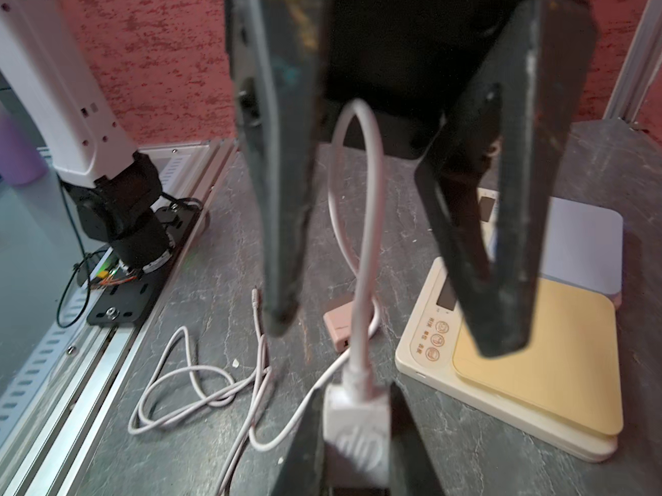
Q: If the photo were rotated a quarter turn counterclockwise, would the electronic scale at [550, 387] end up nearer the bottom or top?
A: top
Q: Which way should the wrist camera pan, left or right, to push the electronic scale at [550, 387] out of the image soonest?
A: left
